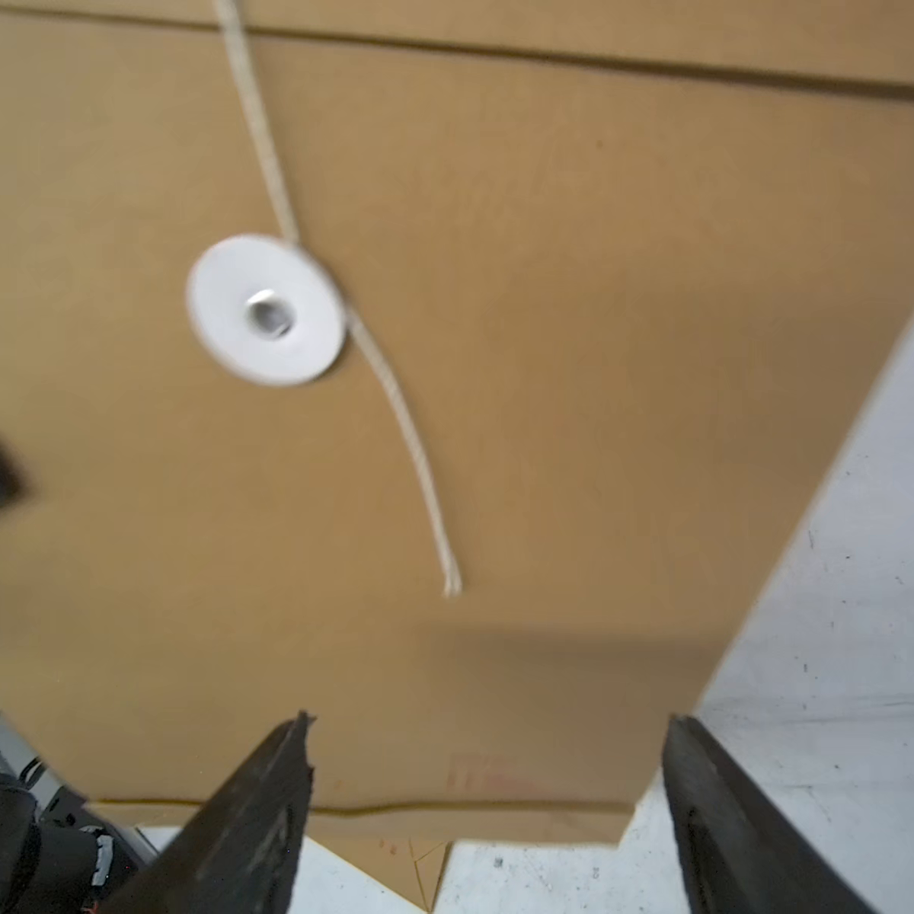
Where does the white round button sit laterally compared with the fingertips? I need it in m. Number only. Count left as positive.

0.039

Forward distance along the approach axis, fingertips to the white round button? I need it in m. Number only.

0.028

